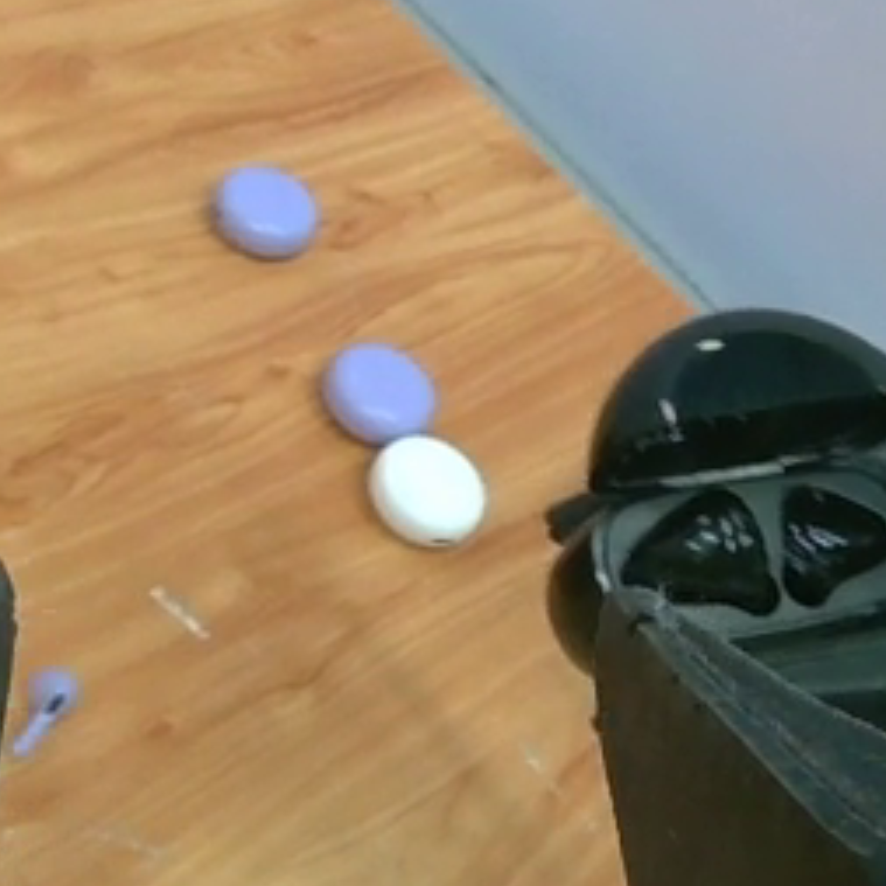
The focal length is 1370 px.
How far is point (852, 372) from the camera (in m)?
0.165
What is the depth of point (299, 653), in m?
0.502
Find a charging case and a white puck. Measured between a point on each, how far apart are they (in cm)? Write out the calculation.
Charging case: at (754, 481), depth: about 17.2 cm
White puck: at (425, 492), depth: about 54.9 cm
Offset across the image: about 1.7 cm
Depth offset = 54.9 - 17.2 = 37.7 cm
Distance = sqrt(offset across the image^2 + depth offset^2) = sqrt(1.7^2 + 37.7^2) = 37.7 cm
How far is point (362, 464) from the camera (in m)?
0.573
